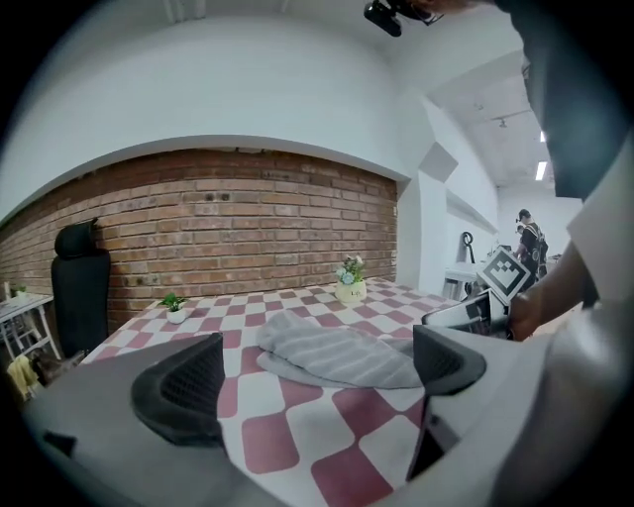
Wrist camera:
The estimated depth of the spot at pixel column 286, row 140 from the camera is 530 mm.
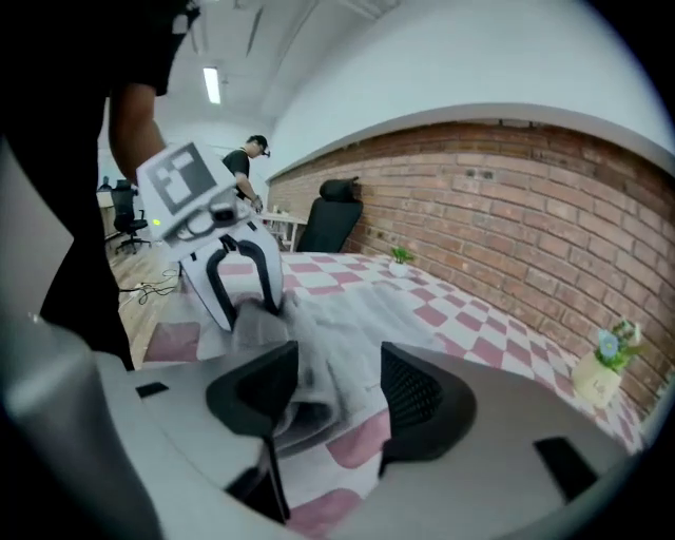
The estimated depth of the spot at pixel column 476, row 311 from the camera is 362 mm.
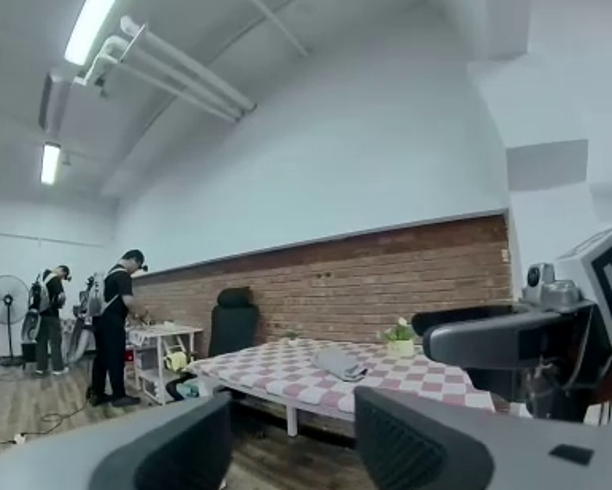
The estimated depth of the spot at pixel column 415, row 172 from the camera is 1268 mm.
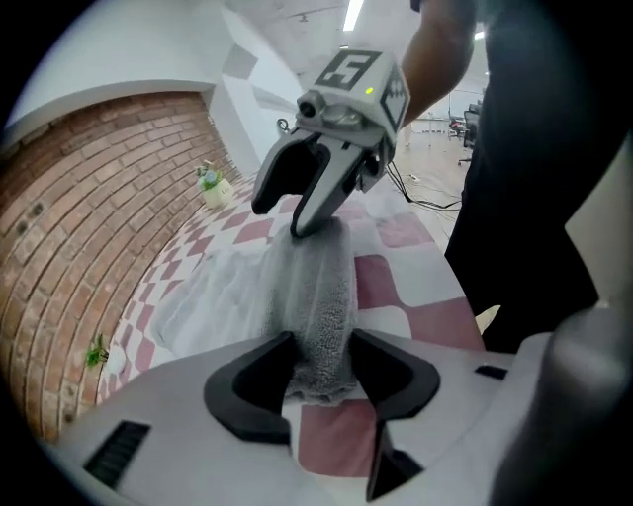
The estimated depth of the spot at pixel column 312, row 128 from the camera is 127 mm.
